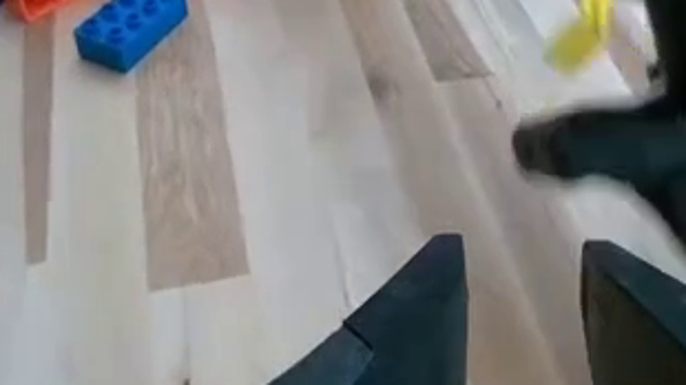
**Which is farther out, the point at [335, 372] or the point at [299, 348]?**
It would be the point at [299, 348].

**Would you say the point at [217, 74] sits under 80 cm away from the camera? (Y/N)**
Y.

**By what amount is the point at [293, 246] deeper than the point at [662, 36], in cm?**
The point at [293, 246] is 12.1 cm farther back.

